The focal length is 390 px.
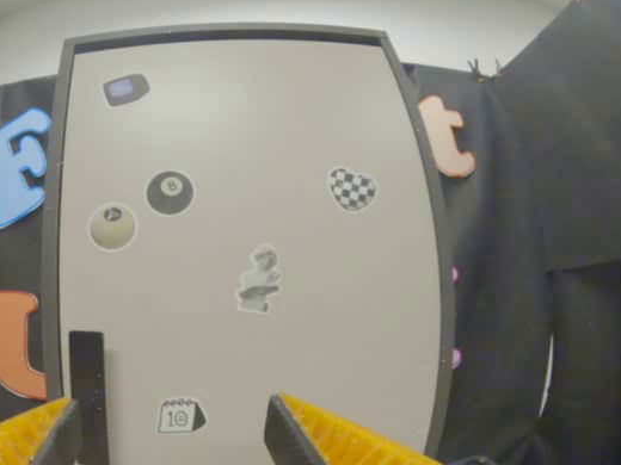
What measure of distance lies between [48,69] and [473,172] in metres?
1.852

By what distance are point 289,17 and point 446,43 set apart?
0.800 meters

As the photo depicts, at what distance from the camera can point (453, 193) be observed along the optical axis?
1.021 meters

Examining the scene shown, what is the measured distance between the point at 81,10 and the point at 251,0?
926 mm

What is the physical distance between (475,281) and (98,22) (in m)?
2.069

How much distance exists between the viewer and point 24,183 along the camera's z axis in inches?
32.31

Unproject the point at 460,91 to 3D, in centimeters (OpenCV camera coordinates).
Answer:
(52.7, -49.6, 108.1)

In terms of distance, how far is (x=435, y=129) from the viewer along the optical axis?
3.362 ft

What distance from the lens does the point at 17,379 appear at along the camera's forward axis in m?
0.695

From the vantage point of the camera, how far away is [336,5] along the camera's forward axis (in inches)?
63.57

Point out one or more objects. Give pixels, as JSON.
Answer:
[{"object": "small calendar sticker", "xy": [182, 415]}, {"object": "pale ball sticker", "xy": [112, 227]}, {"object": "black eight-ball sticker", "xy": [170, 192]}, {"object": "checkered heart sticker", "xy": [351, 188]}]

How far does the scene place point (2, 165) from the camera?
2.686 feet

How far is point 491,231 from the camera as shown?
1013mm

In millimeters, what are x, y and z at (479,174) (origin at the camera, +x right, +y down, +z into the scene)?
(516, -189, 1035)

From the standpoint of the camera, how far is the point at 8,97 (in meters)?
0.868
